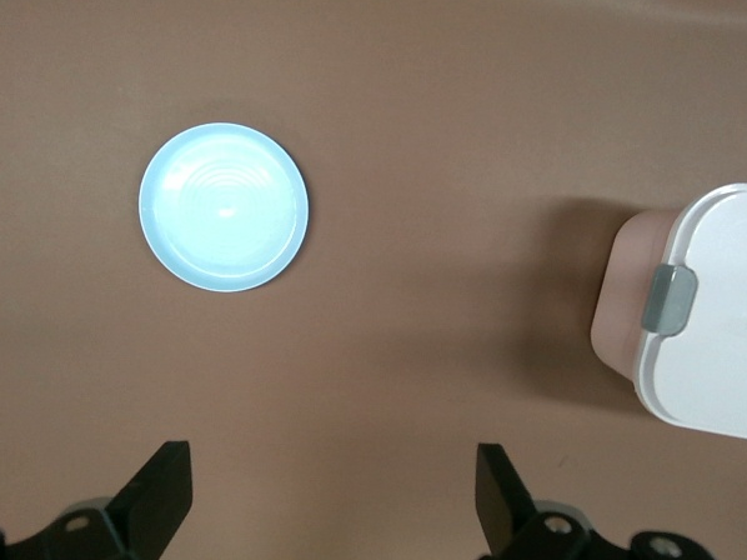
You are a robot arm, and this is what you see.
Q1. From the wrist camera, does the blue plate seen at (222, 201) show up left or right of the gripper?
Options: left | right
A1. left

Q2. I'd like to know the vertical offset, gripper frame, from my fingers' line to the blue plate seen at (222, 201).
Options: up: 0.125 m | down: 0.125 m
A2. up: 0.125 m

Q3. how far forward along the gripper's pointing direction is the blue plate seen at (222, 201) relative to the finger tips
Options: 0.149 m | 0.242 m | 0.393 m | 0.637 m
A3. 0.393 m

